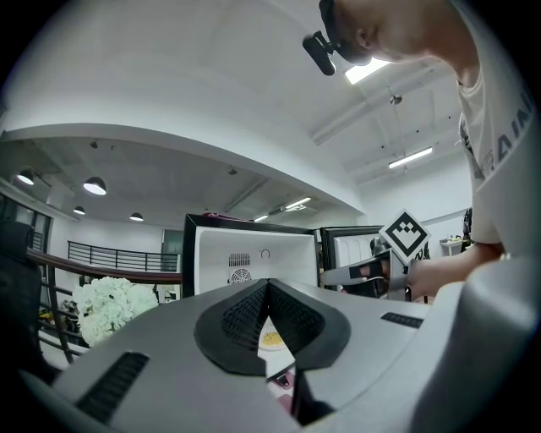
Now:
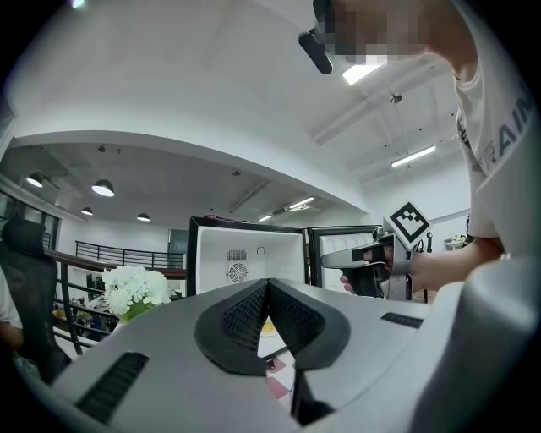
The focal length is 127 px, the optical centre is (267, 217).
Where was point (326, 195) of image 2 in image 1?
[324, 195]
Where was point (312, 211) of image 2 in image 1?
[308, 212]
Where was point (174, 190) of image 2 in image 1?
[168, 189]
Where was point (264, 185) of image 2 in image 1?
[260, 184]
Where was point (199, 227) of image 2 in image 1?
[198, 228]
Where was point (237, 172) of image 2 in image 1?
[233, 171]
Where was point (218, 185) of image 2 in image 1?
[214, 184]
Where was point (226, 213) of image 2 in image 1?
[222, 213]
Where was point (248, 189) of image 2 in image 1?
[245, 188]
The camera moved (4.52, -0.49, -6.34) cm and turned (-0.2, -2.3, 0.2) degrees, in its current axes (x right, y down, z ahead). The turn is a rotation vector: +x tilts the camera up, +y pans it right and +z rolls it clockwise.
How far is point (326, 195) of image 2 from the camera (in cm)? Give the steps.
Same point in image 1: (324, 195)
Lens distortion: small
Corrected for the turn = (324, 195) rotated by (0.2, 2.3, -0.2) degrees = (330, 194)
Disparity in x = 330 - 326 = 4 px, too small to triangulate
Estimated depth ~ 247.2 cm
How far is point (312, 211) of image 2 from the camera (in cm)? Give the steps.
Same point in image 1: (308, 212)
Lens distortion: small
Corrected for the turn = (308, 212) rotated by (0.2, 2.3, -0.2) degrees = (314, 211)
Disparity in x = 314 - 312 = 2 px, too small to triangulate
Estimated depth ~ 543.0 cm
